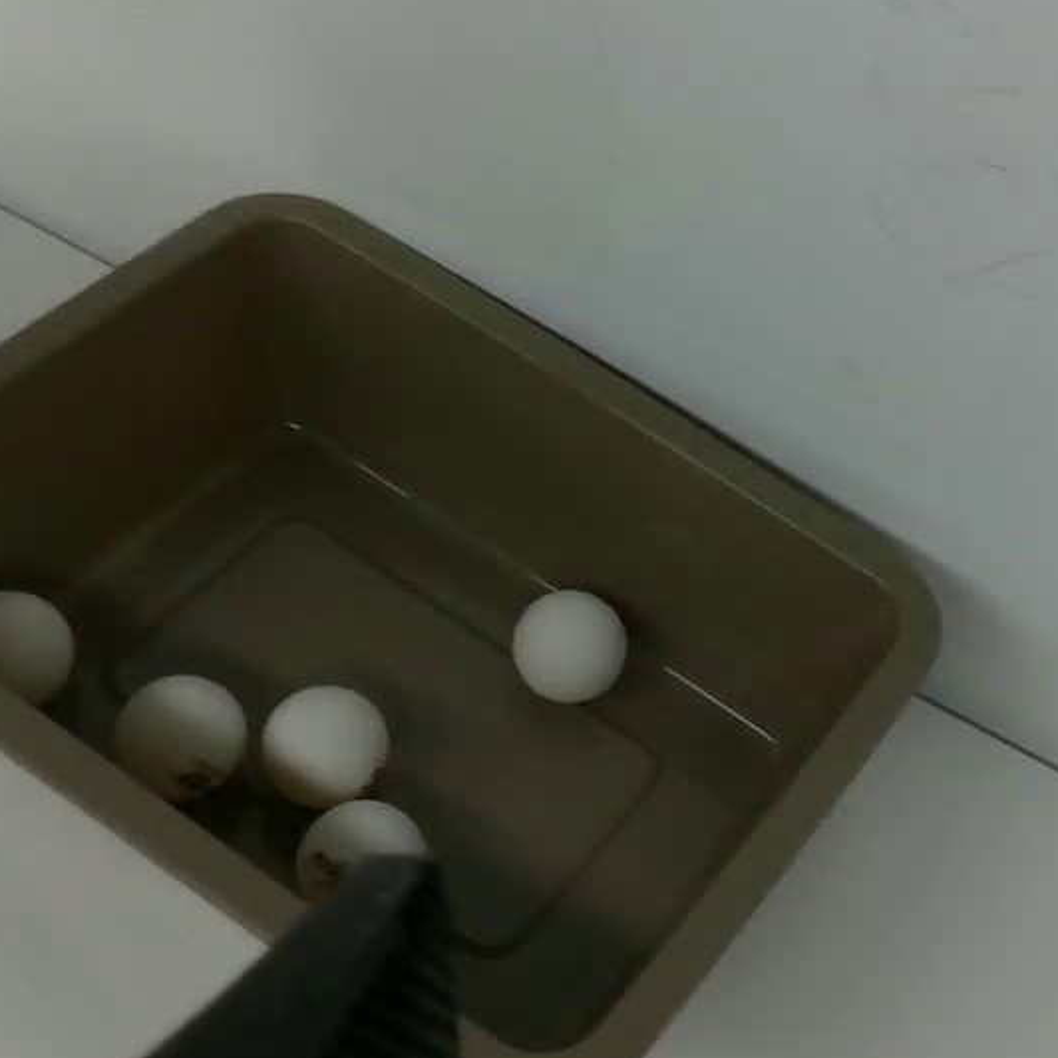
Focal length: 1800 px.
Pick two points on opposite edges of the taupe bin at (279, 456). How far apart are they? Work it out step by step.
Real size ~ 30.8 cm
Edge pixels: (10, 340), (774, 879)
Size in pixels = sqrt((774 - 10)**2 + (879 - 340)**2) = 935 px
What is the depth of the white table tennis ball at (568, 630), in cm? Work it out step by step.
Real size ~ 4.0 cm
Edge pixels: (568, 591), (568, 703)
Size in pixels = 703 - 591 = 112 px
Distance = focal length * real size / size in pixels = 1800 * 4.0 / 112 = 64.3 cm
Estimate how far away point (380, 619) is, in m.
0.670
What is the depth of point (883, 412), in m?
0.618
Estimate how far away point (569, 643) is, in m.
0.637
